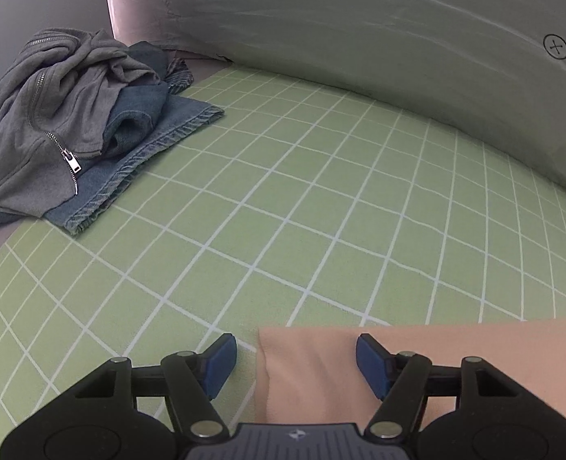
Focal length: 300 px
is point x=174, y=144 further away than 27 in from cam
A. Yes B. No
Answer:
B
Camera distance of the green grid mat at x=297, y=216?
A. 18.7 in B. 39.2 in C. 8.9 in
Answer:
C
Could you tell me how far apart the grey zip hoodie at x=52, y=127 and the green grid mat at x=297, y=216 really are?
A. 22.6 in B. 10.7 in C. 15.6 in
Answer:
B
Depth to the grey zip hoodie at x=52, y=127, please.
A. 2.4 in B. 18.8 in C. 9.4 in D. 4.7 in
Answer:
C
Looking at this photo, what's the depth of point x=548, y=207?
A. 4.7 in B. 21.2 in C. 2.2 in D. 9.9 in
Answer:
D
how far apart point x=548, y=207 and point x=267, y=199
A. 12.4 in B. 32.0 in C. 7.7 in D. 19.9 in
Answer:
A
